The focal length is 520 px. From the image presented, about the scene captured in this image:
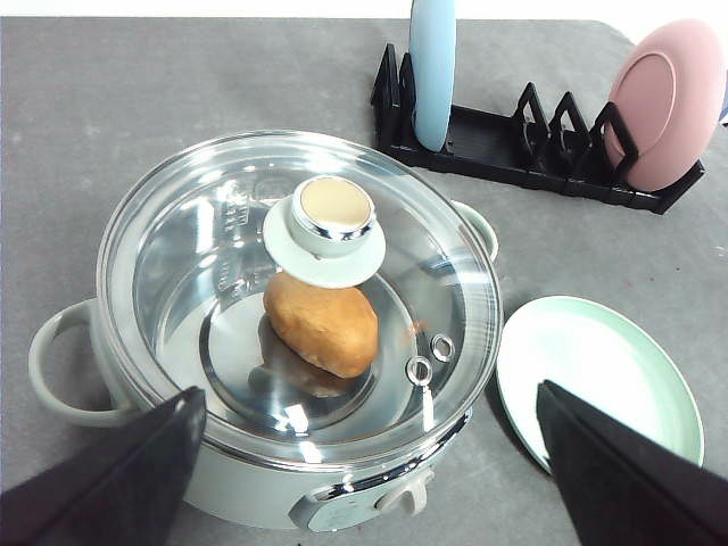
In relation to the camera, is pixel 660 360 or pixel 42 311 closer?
pixel 42 311

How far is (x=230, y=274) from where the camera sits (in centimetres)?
40.2

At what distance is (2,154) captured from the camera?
48.3 cm

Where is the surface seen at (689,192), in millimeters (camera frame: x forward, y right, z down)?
(763, 457, -117)

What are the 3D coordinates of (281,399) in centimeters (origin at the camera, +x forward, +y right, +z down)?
(37.6, -7.1, 9.3)

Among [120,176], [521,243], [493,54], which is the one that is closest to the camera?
[120,176]

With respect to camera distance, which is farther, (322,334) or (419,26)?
(419,26)

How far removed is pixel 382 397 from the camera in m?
0.395

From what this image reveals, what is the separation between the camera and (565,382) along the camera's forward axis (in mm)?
498

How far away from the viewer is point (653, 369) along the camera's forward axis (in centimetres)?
52.8

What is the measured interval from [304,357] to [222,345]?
63 millimetres

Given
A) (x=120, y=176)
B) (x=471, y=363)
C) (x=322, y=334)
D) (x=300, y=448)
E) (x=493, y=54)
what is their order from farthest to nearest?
(x=493, y=54) > (x=120, y=176) > (x=322, y=334) > (x=471, y=363) > (x=300, y=448)

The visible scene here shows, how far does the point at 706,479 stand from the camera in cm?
8.2

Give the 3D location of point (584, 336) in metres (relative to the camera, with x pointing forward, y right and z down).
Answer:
(0.536, 0.212, 0.066)

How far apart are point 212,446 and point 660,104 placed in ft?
1.967

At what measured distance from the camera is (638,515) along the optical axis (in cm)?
8.6

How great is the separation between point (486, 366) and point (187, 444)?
0.233m

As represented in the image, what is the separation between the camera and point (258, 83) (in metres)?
0.650

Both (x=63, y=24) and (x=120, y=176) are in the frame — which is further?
(x=63, y=24)

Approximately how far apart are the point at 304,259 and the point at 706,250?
2.046 ft

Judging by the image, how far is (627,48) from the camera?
3.346 ft

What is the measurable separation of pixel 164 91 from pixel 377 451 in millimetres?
504

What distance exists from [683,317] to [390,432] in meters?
0.469
